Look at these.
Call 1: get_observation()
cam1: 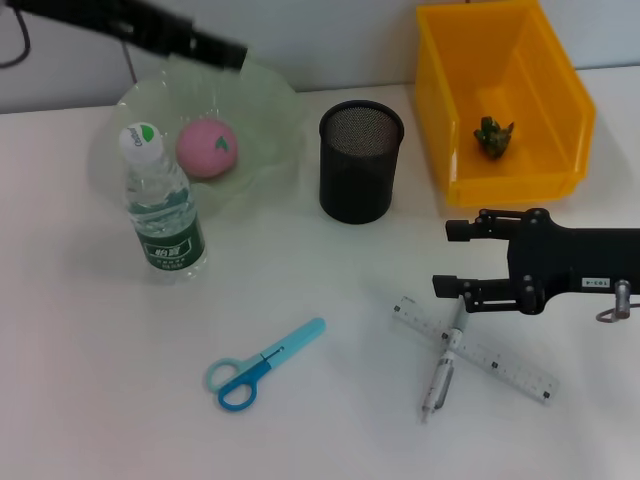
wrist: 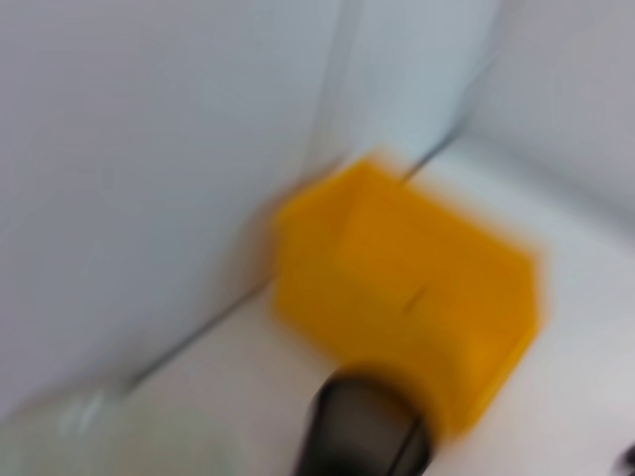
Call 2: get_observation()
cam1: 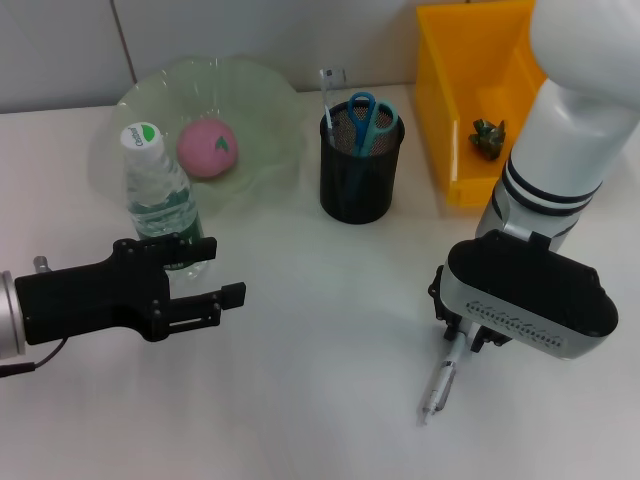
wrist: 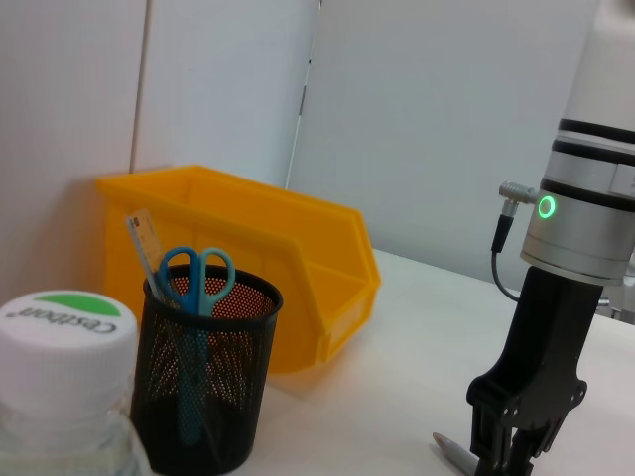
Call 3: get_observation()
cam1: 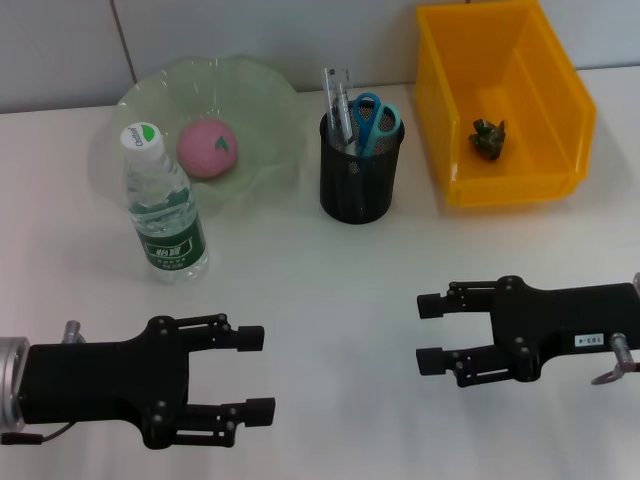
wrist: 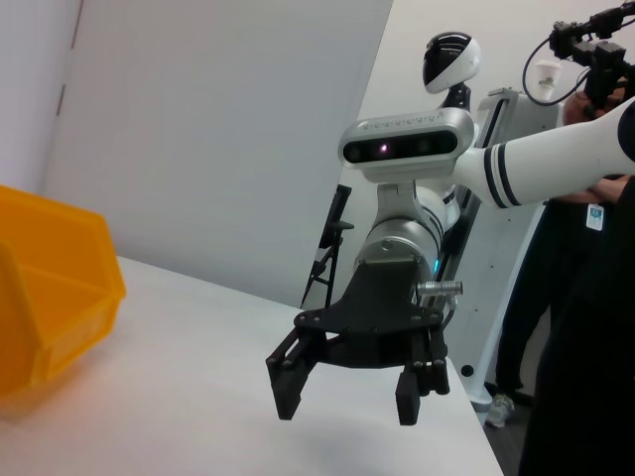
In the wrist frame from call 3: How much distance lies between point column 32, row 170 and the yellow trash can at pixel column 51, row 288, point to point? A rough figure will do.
38 centimetres
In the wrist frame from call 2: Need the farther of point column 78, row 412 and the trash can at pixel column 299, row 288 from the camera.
The trash can at pixel column 299, row 288
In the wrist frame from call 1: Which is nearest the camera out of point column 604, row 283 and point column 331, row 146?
Point column 331, row 146
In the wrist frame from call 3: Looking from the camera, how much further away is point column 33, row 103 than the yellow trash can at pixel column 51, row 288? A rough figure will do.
26 centimetres
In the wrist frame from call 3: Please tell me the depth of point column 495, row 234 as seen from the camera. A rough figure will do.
206 centimetres
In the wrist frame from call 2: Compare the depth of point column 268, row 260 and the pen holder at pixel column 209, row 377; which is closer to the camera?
The pen holder at pixel column 209, row 377
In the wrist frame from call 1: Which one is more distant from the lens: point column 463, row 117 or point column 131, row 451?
Point column 463, row 117
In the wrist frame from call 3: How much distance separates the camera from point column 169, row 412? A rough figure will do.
48 centimetres
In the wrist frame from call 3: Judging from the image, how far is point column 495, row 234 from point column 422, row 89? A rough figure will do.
85 centimetres
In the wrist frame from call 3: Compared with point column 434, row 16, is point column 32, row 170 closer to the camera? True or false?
True
